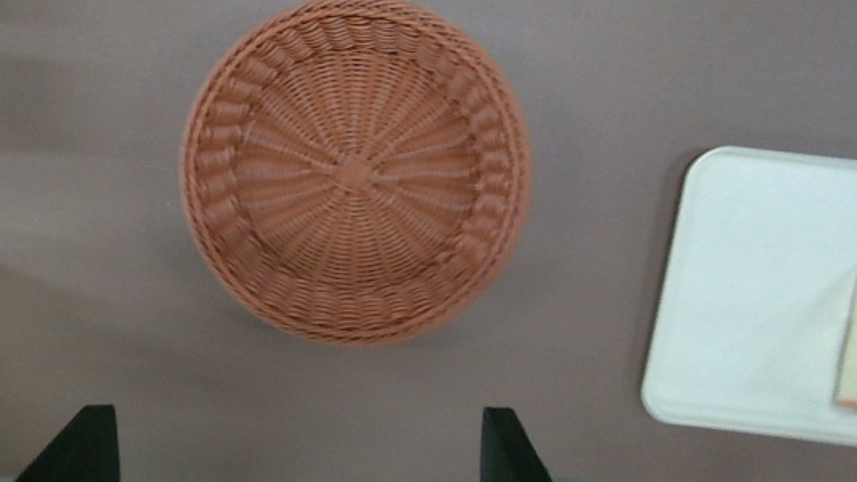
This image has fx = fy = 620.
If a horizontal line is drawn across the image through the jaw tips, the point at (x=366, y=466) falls below it.
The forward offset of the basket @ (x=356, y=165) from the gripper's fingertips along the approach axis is 16 inches.
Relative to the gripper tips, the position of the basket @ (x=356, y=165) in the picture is higher.
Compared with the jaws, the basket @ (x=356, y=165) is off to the right.
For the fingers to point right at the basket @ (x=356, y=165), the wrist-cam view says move up.
